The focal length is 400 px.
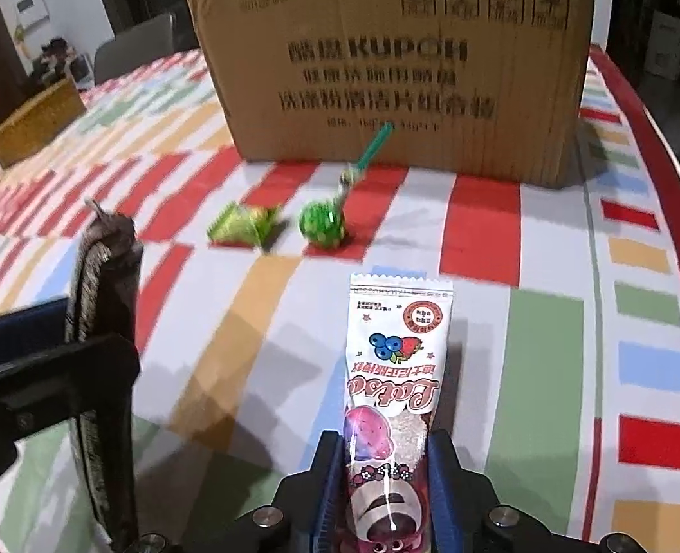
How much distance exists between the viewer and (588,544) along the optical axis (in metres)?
0.06

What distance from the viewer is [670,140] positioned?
153.1 cm

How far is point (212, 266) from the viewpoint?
0.23 m

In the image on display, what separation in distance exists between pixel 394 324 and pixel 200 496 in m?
0.11

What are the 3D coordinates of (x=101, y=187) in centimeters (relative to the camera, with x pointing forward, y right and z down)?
(35.6, -25.1, -10.1)

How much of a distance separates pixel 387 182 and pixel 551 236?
0.11m

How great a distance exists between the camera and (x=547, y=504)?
11.4 centimetres

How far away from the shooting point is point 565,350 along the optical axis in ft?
0.50

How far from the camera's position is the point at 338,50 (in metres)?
0.20

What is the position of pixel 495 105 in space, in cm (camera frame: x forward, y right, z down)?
(19.5, 8.3, -9.8)

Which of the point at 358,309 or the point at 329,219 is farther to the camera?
the point at 329,219

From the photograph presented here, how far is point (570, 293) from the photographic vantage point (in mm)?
172

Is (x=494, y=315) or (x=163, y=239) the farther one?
(x=163, y=239)

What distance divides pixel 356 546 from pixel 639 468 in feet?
0.39

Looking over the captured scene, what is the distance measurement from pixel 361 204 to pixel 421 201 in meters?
0.04

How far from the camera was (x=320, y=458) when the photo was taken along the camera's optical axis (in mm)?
98

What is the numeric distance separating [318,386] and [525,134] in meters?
0.18

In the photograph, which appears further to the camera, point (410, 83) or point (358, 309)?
point (410, 83)

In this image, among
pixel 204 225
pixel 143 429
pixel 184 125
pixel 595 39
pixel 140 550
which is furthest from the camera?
pixel 595 39

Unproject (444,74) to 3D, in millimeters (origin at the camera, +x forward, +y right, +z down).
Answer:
(193, 53, -113)

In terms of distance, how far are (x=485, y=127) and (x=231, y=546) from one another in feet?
0.75

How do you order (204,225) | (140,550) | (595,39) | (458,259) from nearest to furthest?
1. (140,550)
2. (458,259)
3. (204,225)
4. (595,39)

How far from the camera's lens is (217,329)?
0.650 ft
